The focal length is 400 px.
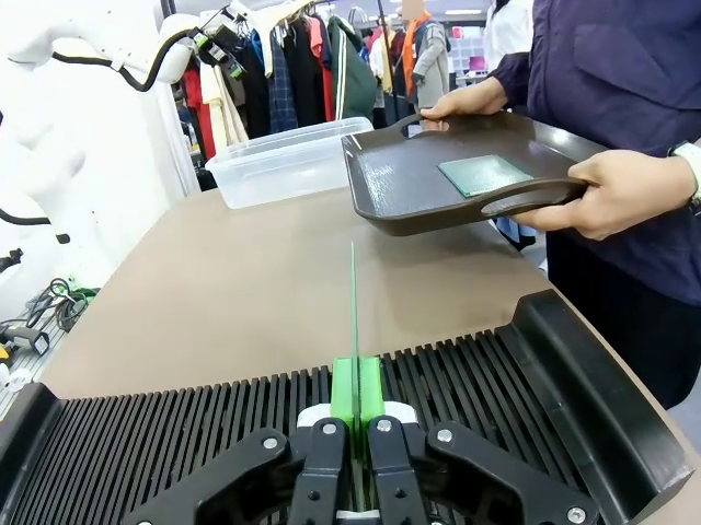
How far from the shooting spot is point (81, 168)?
813 millimetres

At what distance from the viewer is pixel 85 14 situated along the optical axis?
0.607 metres

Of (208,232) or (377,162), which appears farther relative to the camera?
(208,232)

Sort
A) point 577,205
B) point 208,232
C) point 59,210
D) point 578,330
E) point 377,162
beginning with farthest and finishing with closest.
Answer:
point 59,210 → point 208,232 → point 377,162 → point 577,205 → point 578,330

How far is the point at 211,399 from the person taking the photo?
273mm

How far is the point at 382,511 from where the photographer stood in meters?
0.077

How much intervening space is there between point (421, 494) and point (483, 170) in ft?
1.349

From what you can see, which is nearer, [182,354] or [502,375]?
[502,375]

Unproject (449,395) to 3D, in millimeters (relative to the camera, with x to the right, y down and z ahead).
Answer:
(64, 81, 244)

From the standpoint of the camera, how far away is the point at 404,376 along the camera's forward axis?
268 mm

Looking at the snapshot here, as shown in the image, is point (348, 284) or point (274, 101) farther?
point (274, 101)

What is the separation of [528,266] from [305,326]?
23.4cm

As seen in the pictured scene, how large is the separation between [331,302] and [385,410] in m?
0.268

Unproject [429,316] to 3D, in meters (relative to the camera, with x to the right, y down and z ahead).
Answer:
(0.069, 0.040, 0.340)

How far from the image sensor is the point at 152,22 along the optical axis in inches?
68.58

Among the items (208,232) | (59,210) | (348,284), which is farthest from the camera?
(59,210)

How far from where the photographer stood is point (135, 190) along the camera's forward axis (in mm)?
1761

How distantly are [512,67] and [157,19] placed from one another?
2.190 metres

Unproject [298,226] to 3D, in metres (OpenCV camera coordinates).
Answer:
(-0.080, -0.068, 0.594)

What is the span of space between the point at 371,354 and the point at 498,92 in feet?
1.589

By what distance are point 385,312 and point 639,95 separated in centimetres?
34.9

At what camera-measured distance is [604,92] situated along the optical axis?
34.3 cm

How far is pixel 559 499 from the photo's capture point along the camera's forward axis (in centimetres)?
6.8
